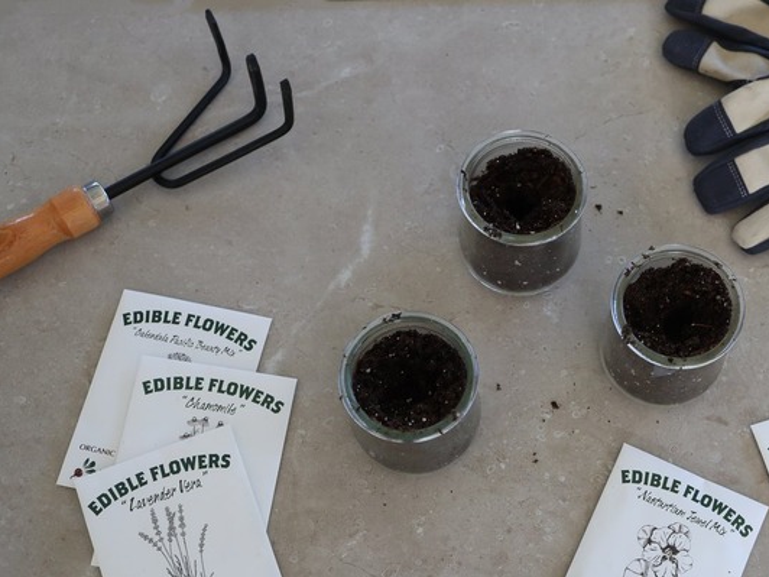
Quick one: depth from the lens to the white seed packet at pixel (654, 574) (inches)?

about 27.1 in

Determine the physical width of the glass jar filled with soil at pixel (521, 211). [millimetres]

about 62 mm

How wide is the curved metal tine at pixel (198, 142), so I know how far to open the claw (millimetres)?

about 7 mm

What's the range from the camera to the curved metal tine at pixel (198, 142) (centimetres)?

about 72.5 cm

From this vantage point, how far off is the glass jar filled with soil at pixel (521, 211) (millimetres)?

about 700 mm

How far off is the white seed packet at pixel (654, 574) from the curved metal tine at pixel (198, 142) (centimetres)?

about 33.0 cm

